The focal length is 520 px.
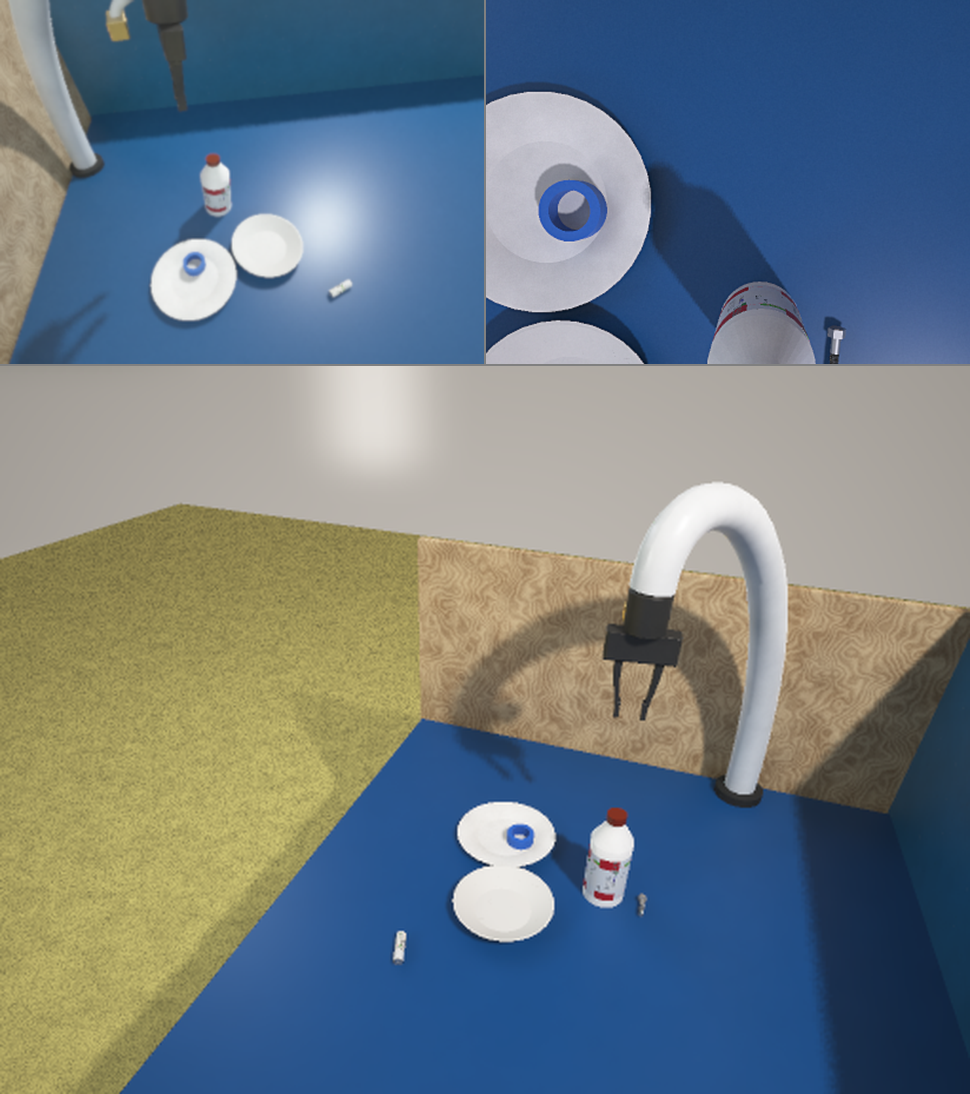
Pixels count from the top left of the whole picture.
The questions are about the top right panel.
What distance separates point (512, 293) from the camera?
0.421 meters

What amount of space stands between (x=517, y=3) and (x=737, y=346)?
1.073 ft

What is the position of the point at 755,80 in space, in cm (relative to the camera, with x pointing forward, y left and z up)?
(42.6, -2.2, 8.2)

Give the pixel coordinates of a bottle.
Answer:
(760, 357)

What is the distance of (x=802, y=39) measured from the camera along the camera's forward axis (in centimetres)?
42.5

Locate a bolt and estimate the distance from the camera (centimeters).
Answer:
[835,347], 40.9 centimeters

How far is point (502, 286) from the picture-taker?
0.422 meters

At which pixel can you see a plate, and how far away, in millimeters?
(510,188), 431 millimeters

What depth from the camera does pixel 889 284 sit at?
0.418m

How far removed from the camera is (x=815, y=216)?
42.2 centimetres

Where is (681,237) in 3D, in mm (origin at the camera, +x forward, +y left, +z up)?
(427, 38, -45)

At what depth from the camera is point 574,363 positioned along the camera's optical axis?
1.398ft

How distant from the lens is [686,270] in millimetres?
427

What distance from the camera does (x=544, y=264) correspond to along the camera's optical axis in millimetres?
428
